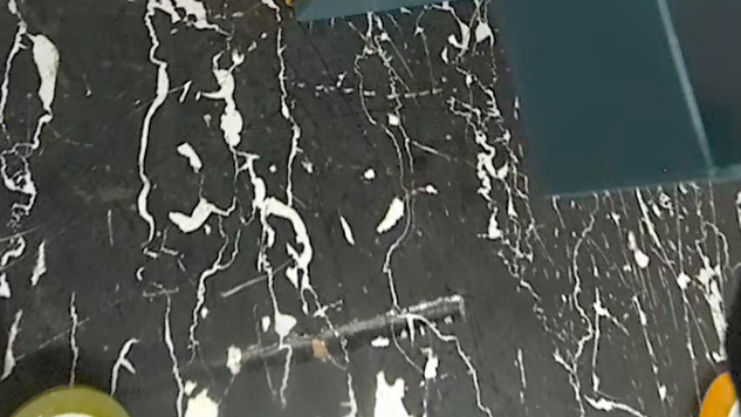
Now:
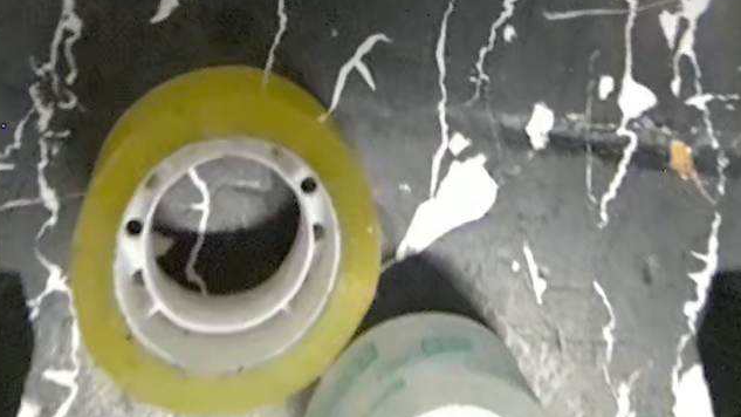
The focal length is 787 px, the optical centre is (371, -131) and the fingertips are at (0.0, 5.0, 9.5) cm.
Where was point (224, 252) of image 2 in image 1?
out of view
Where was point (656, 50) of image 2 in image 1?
[289, 292]
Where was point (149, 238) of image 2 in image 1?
out of view
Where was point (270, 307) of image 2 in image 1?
out of view
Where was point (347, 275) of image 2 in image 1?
out of view
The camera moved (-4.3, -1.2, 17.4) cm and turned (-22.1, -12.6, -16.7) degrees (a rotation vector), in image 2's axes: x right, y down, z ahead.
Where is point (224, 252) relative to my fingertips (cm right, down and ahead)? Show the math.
Match in image 1: out of view, so can't triangulate
Depth ≈ 14.2 cm
Right of the camera ≈ -2.7 cm
Down from the camera ≈ 6.5 cm
Offset = (right, down, depth) - fingertips = (-2.7, 6.5, 14.2) - (0.0, 5.0, 9.5) = (-2.7, 1.5, 4.7) cm
Between the fingers? no
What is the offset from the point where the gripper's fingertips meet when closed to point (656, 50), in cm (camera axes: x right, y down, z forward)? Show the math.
Match in image 1: (289, 292)
Lens distortion: small
Corrected for the turn = (289, 292) rotated by (22.1, 12.6, 16.7) degrees = (399, -57)
Disparity in x = 399 - 656 = -257 px
Pixels from centre = 399 - 371 = 28 px
Depth = (focal length × move right - pixels from centre × move ahead) / disparity = (787 × (-4.3) - 28 × 17.4) / (-257) = (-3384.1 - 487.2) / (-257) = -3871.3 / (-257) = 15.1 cm
Right of the camera ≈ 5.5 cm
Down from the camera ≈ 3.3 cm
Offset = (right, down, depth) - fingertips = (5.5, 3.3, 15.1) - (0.0, 5.0, 9.5) = (5.5, -1.7, 5.6) cm
Between the fingers? no
